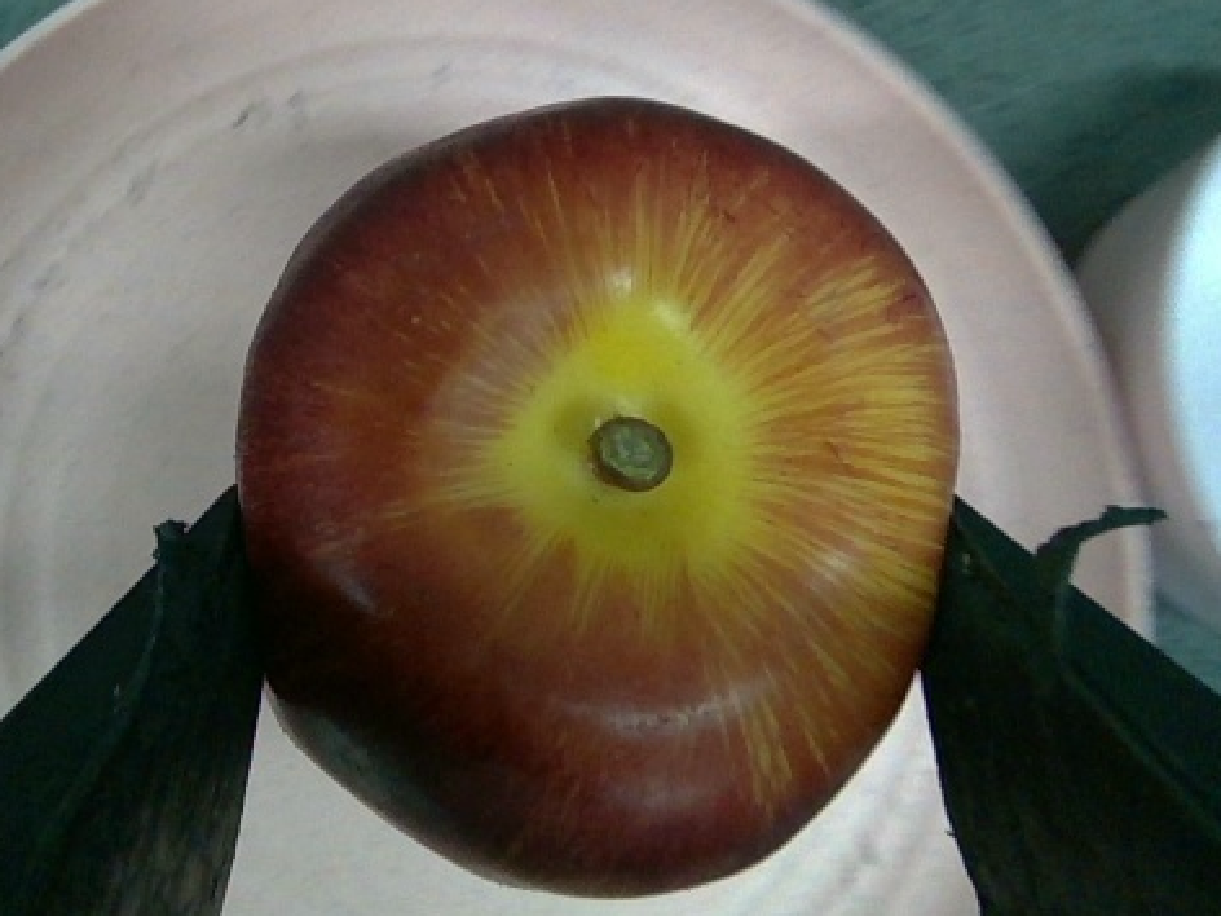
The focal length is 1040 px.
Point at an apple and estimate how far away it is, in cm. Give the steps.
Pixel: (598, 443)
Edge pixels: (597, 99), (597, 894)
Apparent span = 894 - 99 = 795 px
Real span: about 7.0 cm
Distance = focal length * real span / apparent span = 1040 * 7.0 / 795 = 9.2 cm
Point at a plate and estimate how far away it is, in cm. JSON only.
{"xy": [1, 384], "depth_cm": 17.0}
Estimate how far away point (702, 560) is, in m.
0.085
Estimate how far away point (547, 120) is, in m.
0.096
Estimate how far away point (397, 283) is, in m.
0.090
